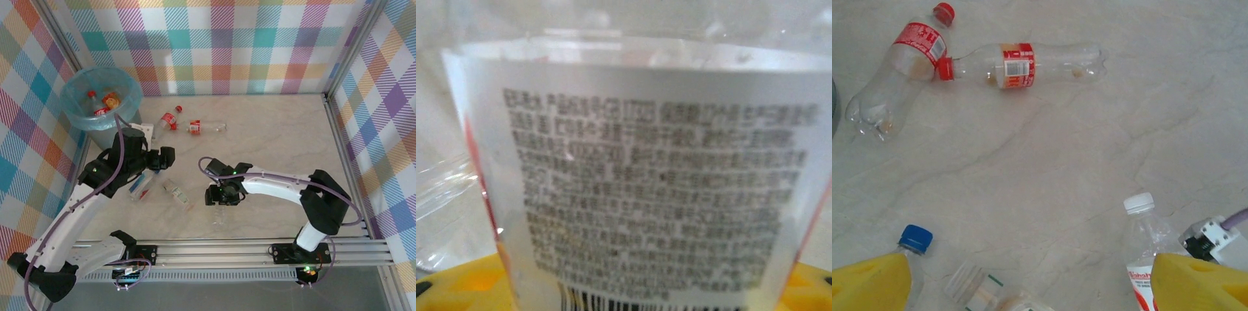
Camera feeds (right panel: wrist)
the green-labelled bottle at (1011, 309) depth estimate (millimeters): 283
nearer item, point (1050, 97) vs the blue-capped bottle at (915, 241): blue-capped bottle at (915, 241)
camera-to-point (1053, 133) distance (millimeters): 423
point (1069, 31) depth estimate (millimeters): 516
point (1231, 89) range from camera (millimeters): 548
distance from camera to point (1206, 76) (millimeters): 547
